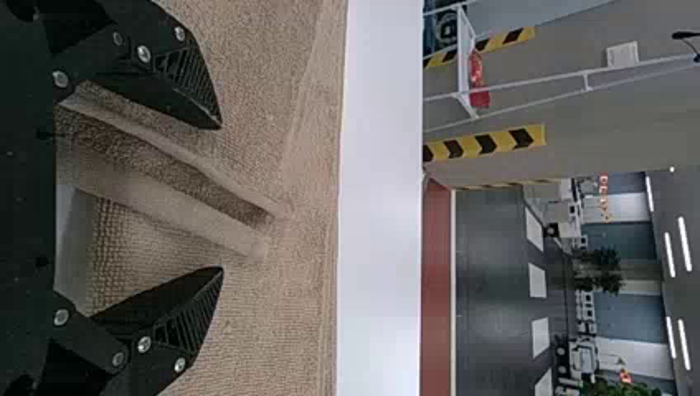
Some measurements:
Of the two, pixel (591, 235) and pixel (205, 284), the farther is pixel (591, 235).
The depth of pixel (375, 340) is one foot.
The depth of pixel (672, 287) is twenty-nine feet.
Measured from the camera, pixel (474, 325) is eleven feet away.
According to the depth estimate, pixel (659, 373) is thirty-three feet from the camera.
